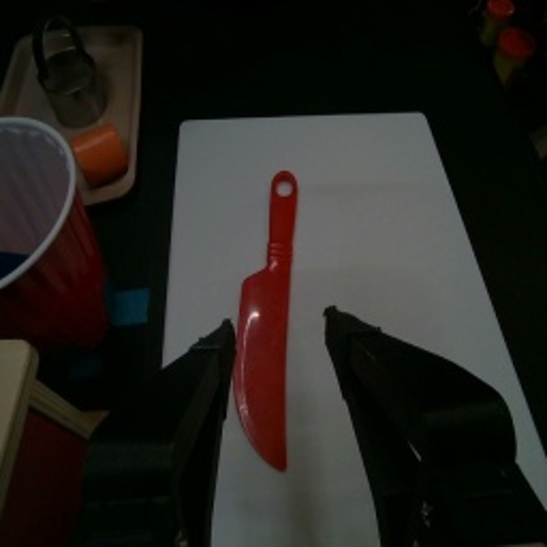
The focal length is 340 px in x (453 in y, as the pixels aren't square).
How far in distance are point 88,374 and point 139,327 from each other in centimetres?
4.5

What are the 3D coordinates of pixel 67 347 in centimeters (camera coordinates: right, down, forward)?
(-14.6, 3.8, 23.4)

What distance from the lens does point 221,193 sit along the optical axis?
1.060ft

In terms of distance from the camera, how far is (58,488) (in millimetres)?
183

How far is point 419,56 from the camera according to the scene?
411 mm

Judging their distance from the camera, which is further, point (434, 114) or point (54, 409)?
point (434, 114)

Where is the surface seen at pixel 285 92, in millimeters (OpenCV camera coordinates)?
(12, -156, 380)

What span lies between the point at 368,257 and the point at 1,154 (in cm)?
28.1

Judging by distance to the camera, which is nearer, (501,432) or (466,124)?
(501,432)

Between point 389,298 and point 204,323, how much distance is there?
0.515 feet

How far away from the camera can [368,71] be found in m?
0.40

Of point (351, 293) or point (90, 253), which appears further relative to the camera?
point (351, 293)

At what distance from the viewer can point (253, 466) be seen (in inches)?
9.22

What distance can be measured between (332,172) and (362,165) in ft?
0.10

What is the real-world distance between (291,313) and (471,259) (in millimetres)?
169

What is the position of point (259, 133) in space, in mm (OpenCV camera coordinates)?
(-16, -113, 354)

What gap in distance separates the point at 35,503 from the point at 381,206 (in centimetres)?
30.3

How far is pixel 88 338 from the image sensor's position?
0.24m

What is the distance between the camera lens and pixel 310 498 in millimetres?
228

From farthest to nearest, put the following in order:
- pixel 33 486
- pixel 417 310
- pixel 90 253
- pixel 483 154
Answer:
1. pixel 483 154
2. pixel 417 310
3. pixel 90 253
4. pixel 33 486

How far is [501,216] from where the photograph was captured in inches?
12.65

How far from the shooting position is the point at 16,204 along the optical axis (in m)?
0.24

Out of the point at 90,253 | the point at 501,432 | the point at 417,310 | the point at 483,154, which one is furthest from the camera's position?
the point at 483,154
